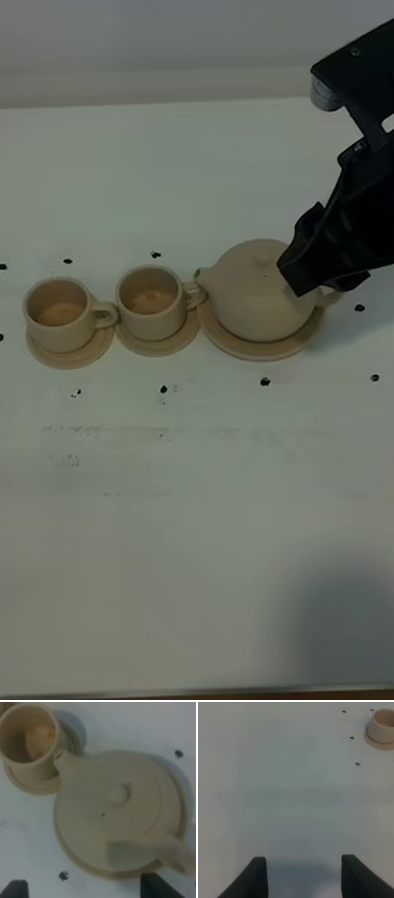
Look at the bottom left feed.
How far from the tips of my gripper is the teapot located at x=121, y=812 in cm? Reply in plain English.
Distance from the fingertips to the teapot located at x=121, y=812: 6.8 centimetres.
